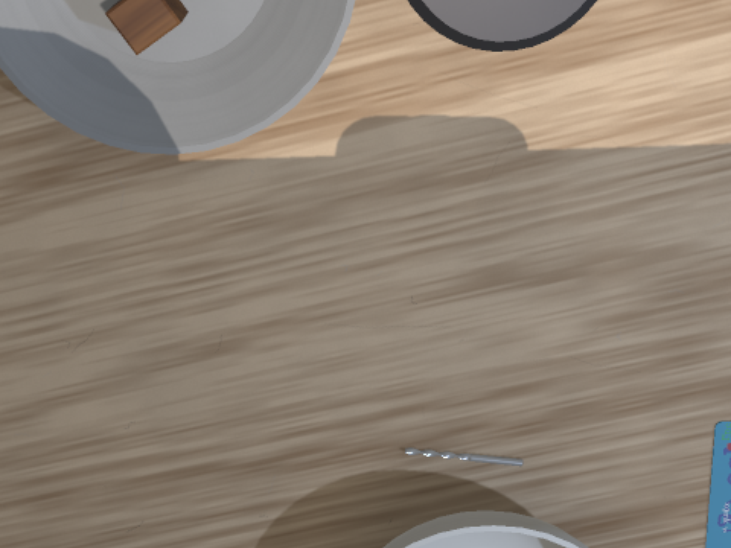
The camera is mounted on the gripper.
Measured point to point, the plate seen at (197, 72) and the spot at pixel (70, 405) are 7 in apart.
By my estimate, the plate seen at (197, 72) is 19 in from the camera.
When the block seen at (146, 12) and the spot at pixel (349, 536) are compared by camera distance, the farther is the spot at pixel (349, 536).
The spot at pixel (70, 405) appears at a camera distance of 22 in.
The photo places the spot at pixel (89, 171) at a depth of 20 in.
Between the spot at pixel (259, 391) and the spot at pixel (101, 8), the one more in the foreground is the spot at pixel (101, 8).
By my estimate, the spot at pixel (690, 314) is 21 in from the camera.
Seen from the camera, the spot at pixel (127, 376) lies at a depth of 22 in.
